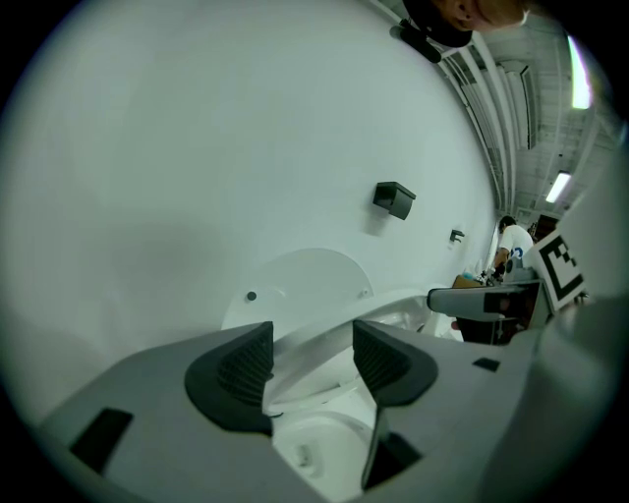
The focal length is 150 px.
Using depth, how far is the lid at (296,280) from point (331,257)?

8.2 cm

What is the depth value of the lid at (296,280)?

26.3 cm

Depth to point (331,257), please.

28.9 cm

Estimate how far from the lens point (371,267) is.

75.4 cm

